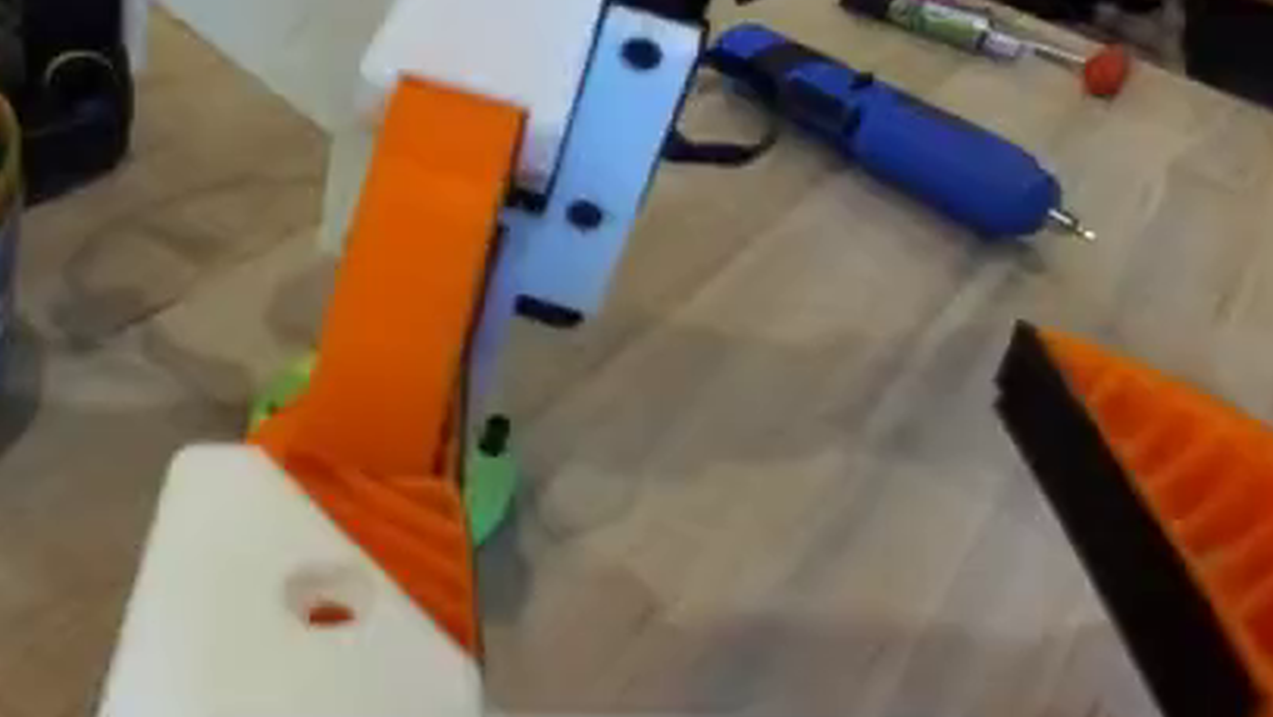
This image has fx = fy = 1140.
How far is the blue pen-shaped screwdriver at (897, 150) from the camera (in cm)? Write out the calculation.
Physical size ≈ 4.2 cm
Edges: (883, 177), (922, 105)
Size in the image = √((922 − 883)² + (177 − 105)²) = 82 px
Depth = focal length × physical size ÷ size in the image = 1140 × 4.2 ÷ 82 = 58.4 cm
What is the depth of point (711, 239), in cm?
53.8
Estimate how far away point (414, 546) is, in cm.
11.0
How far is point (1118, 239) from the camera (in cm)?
61.2
